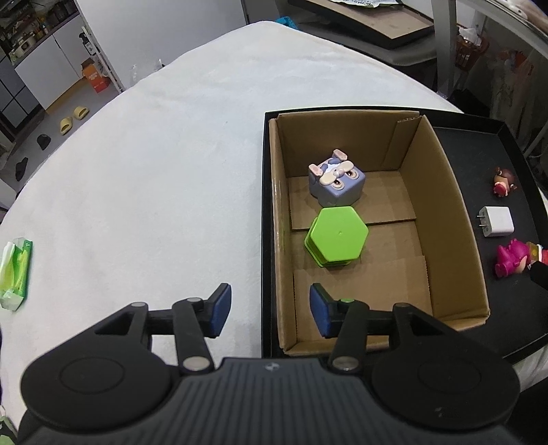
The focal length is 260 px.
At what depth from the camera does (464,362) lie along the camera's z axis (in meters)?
0.05

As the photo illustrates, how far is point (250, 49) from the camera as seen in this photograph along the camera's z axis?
0.45 metres

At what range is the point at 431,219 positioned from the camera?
0.20 m

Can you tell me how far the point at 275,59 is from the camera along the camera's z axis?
41.8cm

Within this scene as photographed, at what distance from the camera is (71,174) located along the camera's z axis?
14.88 inches

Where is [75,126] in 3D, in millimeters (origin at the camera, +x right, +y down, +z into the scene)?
(-1319, -700, 1244)

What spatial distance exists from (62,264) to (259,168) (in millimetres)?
330

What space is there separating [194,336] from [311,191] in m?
0.21

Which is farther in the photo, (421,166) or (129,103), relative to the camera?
(129,103)

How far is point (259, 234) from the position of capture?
0.874 ft

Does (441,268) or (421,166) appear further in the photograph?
(421,166)

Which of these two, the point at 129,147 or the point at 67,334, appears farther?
the point at 129,147

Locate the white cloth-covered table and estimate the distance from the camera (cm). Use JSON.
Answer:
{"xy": [154, 171], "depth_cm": 33.2}

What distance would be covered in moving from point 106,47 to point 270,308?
1.46m

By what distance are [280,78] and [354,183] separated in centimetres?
27.7

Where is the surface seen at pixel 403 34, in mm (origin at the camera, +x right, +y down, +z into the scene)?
(315, -464, 412)

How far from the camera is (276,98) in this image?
14.23 inches

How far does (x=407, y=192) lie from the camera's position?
0.823ft
